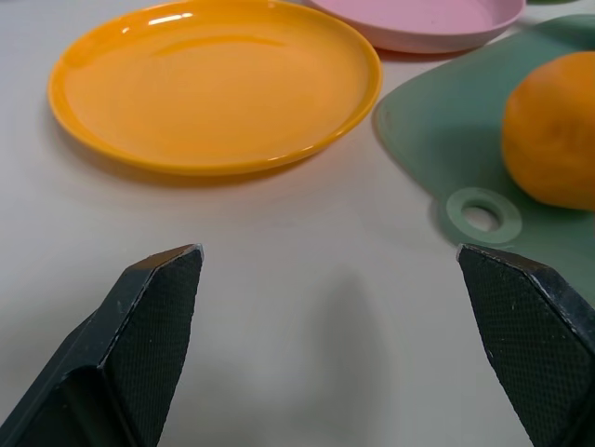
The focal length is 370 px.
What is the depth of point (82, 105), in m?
0.21
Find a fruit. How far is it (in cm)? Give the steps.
Pixel: (548, 126)
Edges: (548, 62), (548, 204)
Span in the image = 204 - 62 = 142 px
Actual span ≈ 6.3 cm
Depth = focal length × actual span / span in the image = 370 × 6.3 / 142 = 16.4 cm
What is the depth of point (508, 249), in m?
0.17
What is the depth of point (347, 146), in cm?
21.2
